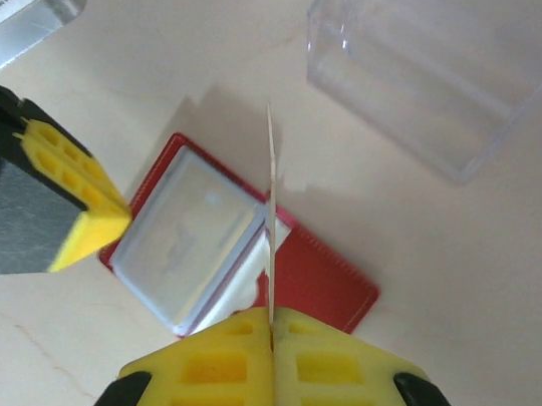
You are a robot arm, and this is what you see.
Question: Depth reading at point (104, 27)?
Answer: ~284 mm.

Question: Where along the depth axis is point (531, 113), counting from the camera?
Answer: ~188 mm.

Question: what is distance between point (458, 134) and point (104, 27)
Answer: ~252 mm.

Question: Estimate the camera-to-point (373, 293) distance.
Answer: ~206 mm.

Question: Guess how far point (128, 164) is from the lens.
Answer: ~268 mm.

